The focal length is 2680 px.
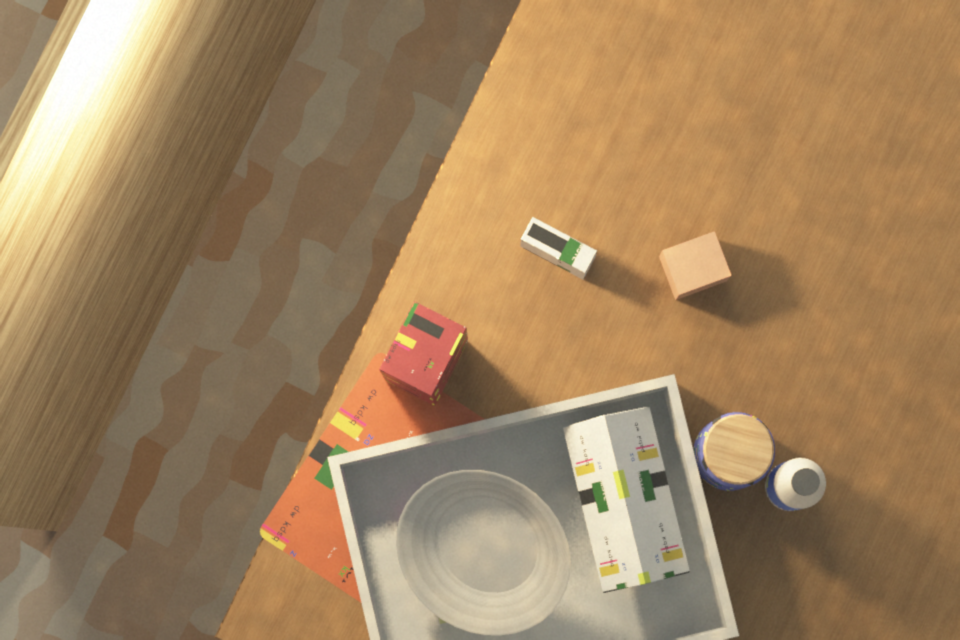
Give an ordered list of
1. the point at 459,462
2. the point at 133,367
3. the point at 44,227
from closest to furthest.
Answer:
the point at 44,227 → the point at 459,462 → the point at 133,367

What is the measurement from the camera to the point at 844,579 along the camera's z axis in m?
3.062

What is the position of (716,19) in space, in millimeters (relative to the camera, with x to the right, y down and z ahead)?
(276, -350, 3123)

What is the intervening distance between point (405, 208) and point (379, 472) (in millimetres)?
847

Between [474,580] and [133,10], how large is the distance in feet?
2.439

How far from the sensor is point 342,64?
3.870m

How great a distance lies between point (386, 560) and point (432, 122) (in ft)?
3.201

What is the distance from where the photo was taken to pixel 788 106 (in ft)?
10.214

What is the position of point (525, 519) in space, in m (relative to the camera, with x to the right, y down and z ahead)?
(0.050, 0.220, 2.960)

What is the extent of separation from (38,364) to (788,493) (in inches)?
35.02

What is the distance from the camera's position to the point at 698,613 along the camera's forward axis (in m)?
3.056

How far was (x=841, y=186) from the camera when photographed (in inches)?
122.21

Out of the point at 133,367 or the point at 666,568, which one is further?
the point at 133,367

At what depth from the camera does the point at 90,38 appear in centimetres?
265.1

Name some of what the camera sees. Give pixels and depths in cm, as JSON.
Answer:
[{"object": "box", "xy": [626, 499], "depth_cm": 297.0}]

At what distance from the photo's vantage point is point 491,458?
121.00 inches

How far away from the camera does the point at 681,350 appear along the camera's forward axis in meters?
3.087

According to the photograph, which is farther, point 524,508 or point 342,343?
point 342,343
